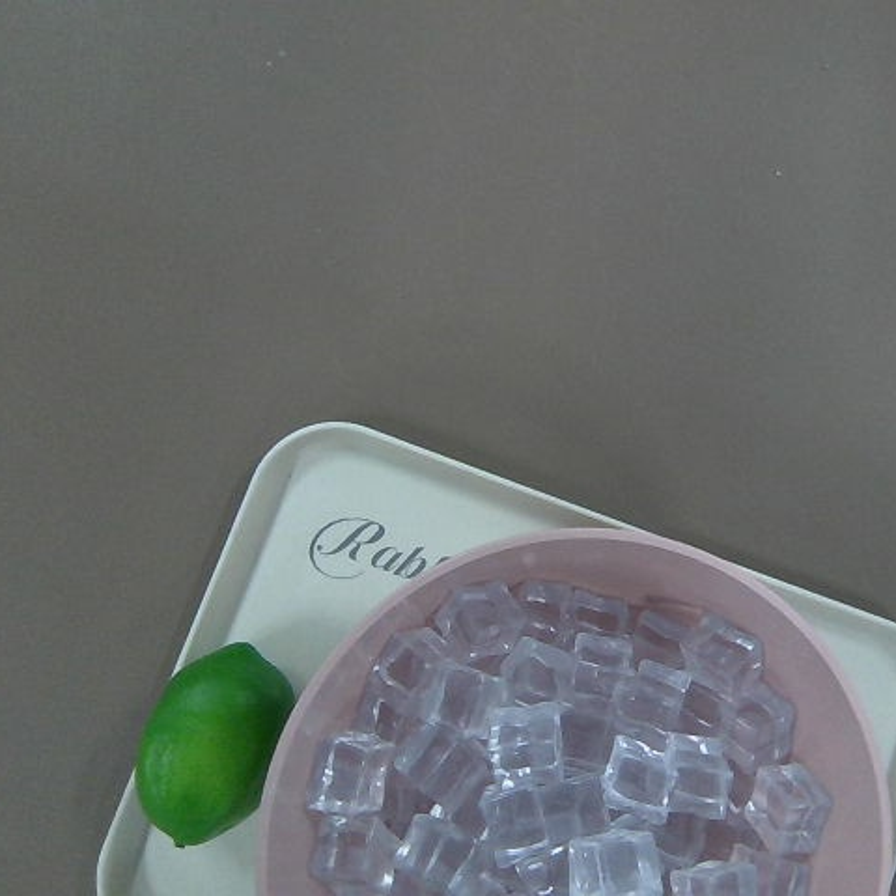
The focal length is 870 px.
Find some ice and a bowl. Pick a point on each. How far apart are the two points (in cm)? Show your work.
Ice: pixel (788, 811), depth ≈ 30.9 cm
Bowl: pixel (639, 568), depth ≈ 30.8 cm
Gap across the image ≈ 10.2 cm
Depth gap = 30.9 − 30.8 = 0.1 cm
Distance = √(gap across the image² + depth gap²) = √(10.2² + 0.1²) = 10.2 cm
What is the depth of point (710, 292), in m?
0.388
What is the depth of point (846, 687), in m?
0.280
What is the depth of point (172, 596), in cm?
35.5
